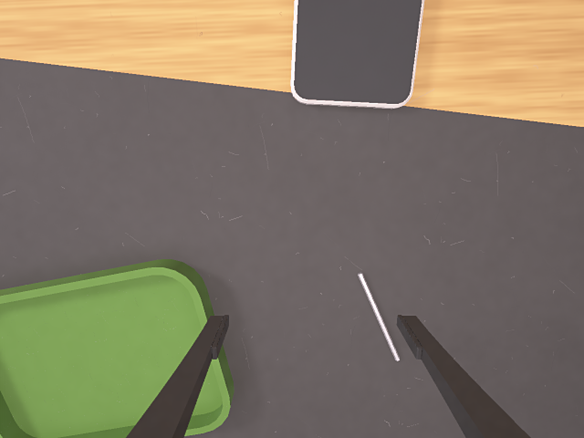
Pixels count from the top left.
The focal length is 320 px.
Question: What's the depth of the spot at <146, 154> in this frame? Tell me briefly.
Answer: The spot at <146, 154> sits 211 millimeters from the camera.

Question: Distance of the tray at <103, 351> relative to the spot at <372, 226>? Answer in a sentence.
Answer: The straight-line distance between the spot at <372, 226> and the tray at <103, 351> is 224 millimeters.

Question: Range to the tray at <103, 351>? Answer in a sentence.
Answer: From the lens, the tray at <103, 351> is about 242 millimeters away.

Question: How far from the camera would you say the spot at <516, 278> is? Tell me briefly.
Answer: The depth of the spot at <516, 278> is 229 millimeters.

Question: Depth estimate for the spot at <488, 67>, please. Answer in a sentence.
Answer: Looking through the camera, the spot at <488, 67> is about 198 millimeters away.

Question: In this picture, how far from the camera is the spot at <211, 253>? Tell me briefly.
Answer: The spot at <211, 253> is at a depth of 227 millimeters.

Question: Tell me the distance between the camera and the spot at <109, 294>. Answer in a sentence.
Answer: The spot at <109, 294> appears at a camera distance of 231 millimeters.

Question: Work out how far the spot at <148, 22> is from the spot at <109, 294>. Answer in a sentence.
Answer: In the real scene, the spot at <148, 22> and the spot at <109, 294> are separated by 186 millimeters, point to point.

